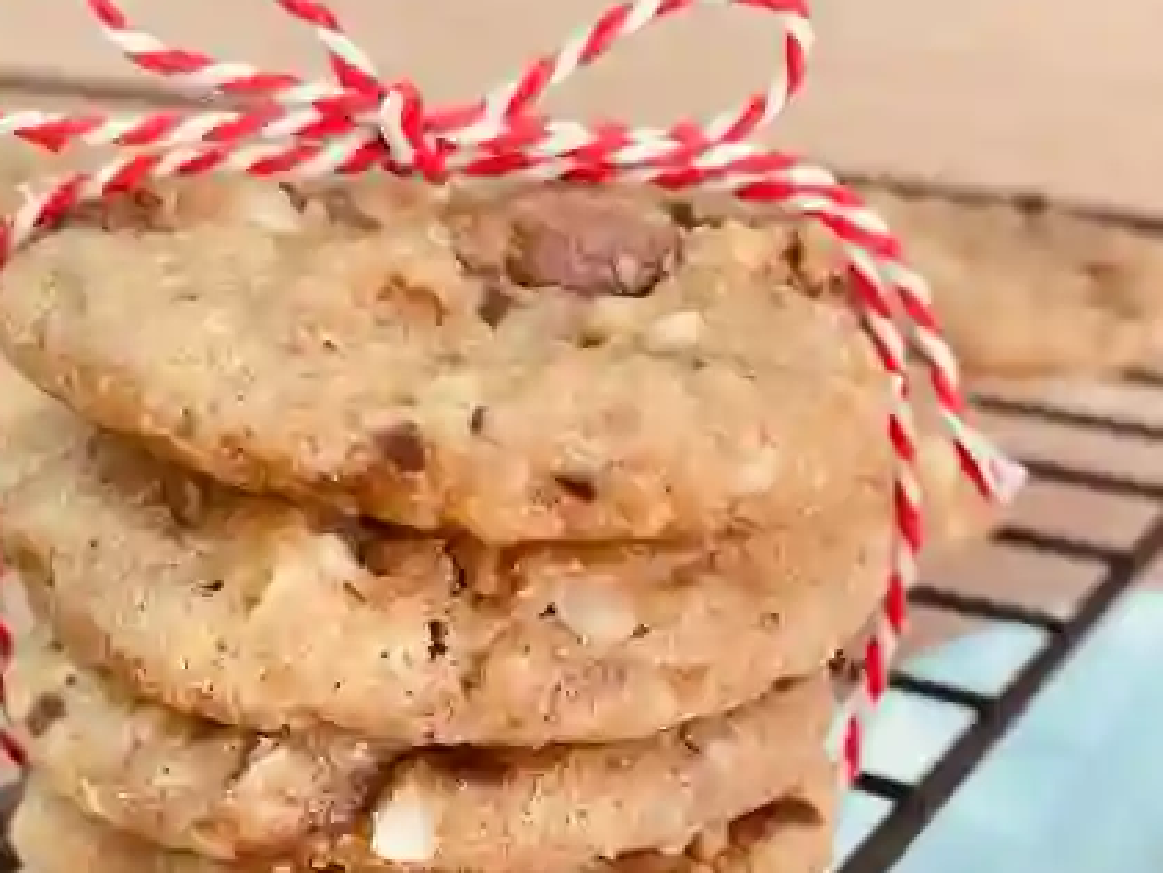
How much does the chocolate chunk at [589, 241] measure along its longest side, in meters? Leave out the unit.
Answer:
0.015
